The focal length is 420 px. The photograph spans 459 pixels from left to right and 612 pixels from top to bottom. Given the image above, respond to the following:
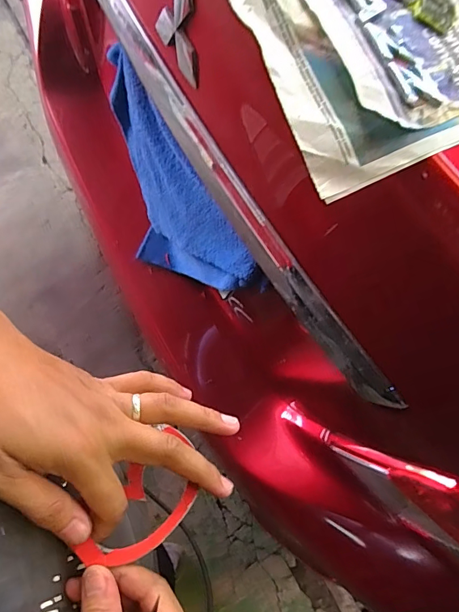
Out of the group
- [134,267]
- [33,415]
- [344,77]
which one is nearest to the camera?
[33,415]

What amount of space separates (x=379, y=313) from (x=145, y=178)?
0.434 m

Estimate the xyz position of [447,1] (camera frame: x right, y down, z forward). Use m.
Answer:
(0.144, -0.203, 0.354)

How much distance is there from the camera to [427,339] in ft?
2.277

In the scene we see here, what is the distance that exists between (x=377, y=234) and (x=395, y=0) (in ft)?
1.143

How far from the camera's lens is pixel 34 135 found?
1.685m

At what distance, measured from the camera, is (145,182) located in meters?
0.720

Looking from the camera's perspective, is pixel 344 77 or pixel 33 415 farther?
pixel 344 77

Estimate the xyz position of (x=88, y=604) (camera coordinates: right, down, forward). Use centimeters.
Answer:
(-8.1, 17.2, 20.9)

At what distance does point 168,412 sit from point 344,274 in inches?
19.87

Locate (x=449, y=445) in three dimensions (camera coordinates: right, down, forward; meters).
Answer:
(0.323, 0.221, 0.670)

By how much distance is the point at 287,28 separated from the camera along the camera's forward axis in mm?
337

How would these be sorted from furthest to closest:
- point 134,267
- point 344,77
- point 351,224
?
point 134,267
point 351,224
point 344,77

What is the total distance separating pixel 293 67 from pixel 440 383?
1.764 feet

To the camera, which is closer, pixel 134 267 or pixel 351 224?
pixel 351 224

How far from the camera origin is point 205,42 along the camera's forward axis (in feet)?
1.494

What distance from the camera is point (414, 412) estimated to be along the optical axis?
708 millimetres

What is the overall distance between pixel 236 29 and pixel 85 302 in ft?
3.710

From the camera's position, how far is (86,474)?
0.215 m

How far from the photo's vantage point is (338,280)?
712 mm

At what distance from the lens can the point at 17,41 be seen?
191.4 cm

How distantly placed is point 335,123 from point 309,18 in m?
0.082
